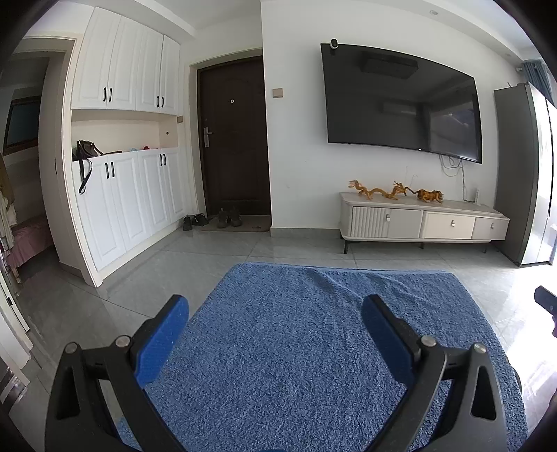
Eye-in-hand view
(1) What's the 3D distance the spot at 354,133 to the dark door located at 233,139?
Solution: I get 1.42 metres.
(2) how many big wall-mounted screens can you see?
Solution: just one
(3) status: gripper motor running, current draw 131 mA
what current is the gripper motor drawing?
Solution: 131 mA
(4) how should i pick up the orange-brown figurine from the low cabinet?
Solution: gently, around its body
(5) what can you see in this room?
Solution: there's a tv, a low cabinet with ornaments, white cupboards with a black strap or bag on the counter, a door, some shoes, a tall grey cabinet and a blue surface in front of the gripper.
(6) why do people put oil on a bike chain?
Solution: it cuts down friction and helps stop the chain from wearing out or rusting.
